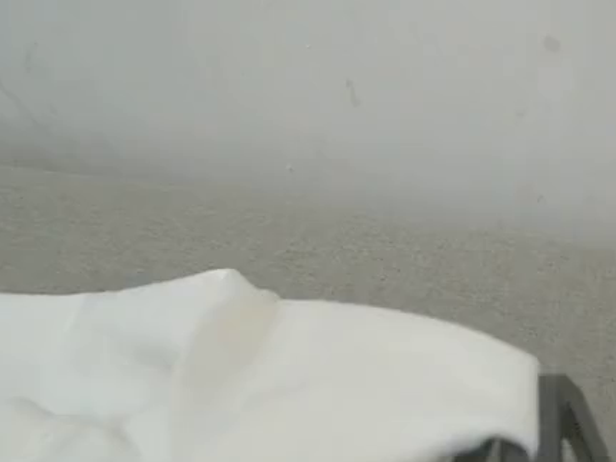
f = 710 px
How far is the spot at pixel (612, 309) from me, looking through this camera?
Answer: approx. 0.307 meters
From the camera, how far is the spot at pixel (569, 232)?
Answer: approx. 0.474 meters
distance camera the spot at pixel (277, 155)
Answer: approx. 0.524 meters
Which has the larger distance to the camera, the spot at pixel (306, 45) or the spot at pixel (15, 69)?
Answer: the spot at pixel (15, 69)
